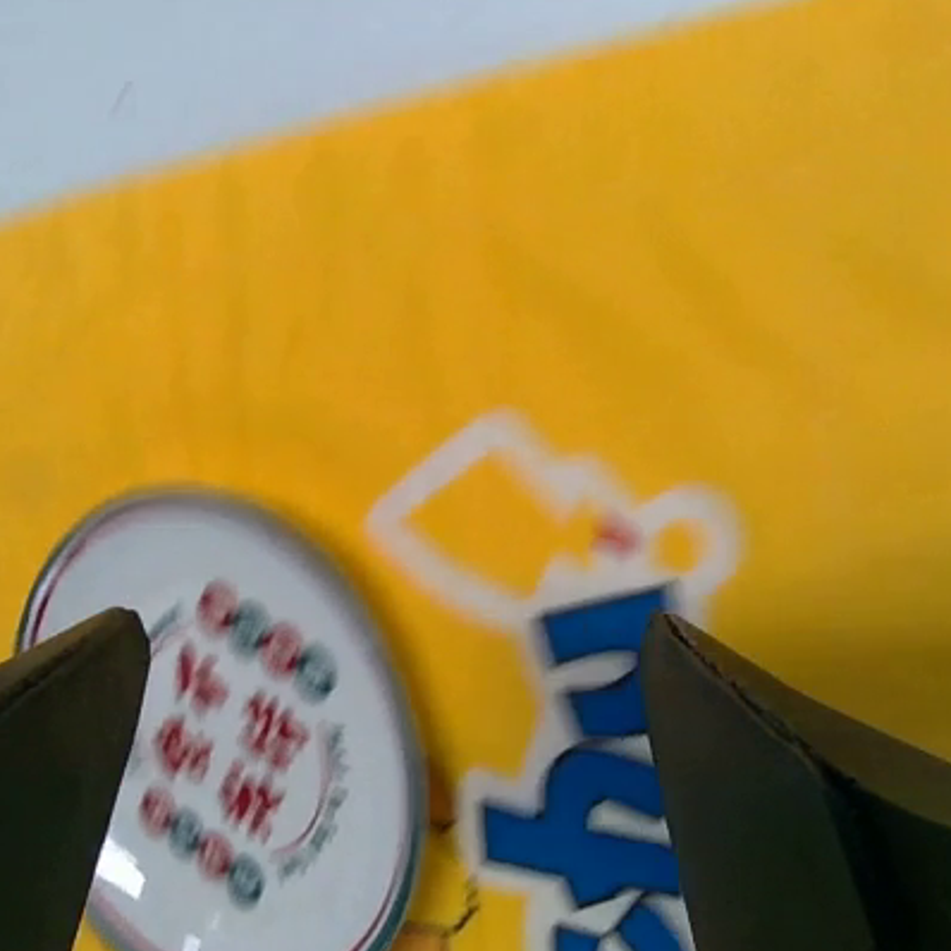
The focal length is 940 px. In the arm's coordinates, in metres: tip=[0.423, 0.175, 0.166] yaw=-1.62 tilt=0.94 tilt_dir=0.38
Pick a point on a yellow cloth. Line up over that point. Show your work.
Yellow cloth: pixel (665, 304)
Where the gripper would land: (654, 561)
Error right in the picture ~ 0.002 m
Error up in the picture ~ 0.074 m
Picture right, in the arm's axes = (cos(yaw), sin(yaw)) = (cos(-1.62), sin(-1.62)) = (-0.049, -0.999)
Picture up, in the arm's axes = (-sin(yaw), cos(yaw)) = (0.999, -0.049)
Move = error right * picture right + error up * picture up = 0.002 * (-0.049, -0.999) + 0.074 * (0.999, -0.049) = (0.074, -0.006) m
Target = tip + move = (0.423, 0.175) + (0.074, -0.006) = (0.497, 0.169) m
Length of the move = sqrt(0.074**2 + (-0.006)**2) = 0.074 m
Lined up before the move (within 0.02 m)? 0.074 >= 0.02, so no
